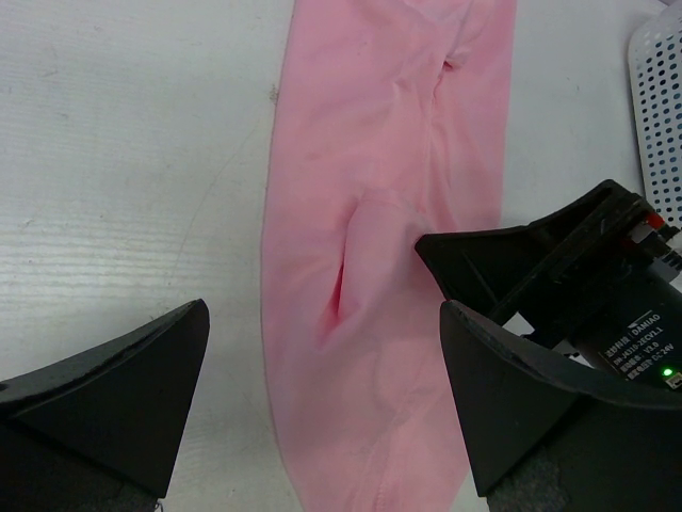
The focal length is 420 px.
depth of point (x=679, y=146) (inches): 18.2
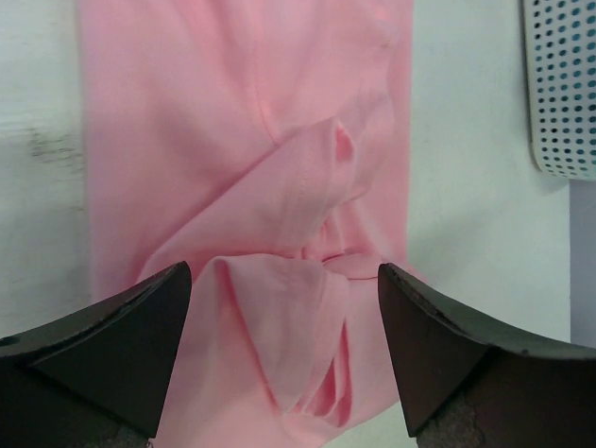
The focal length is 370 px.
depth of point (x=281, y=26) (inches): 7.7
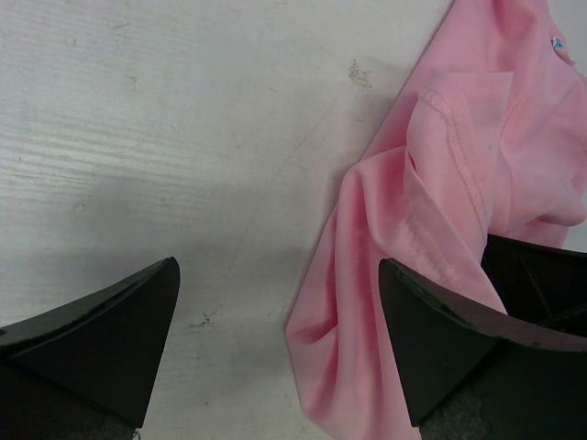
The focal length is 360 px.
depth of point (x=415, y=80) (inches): 9.3
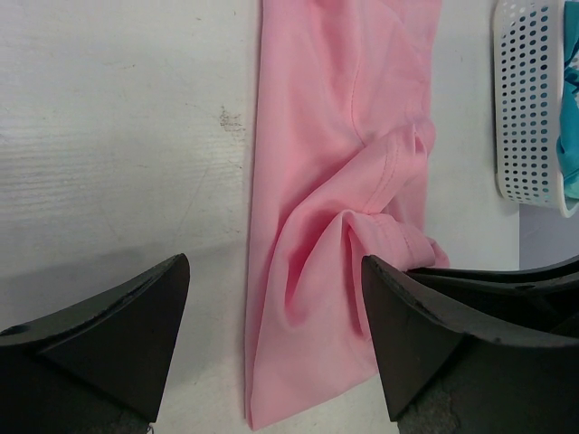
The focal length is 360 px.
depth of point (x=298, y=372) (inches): 8.8
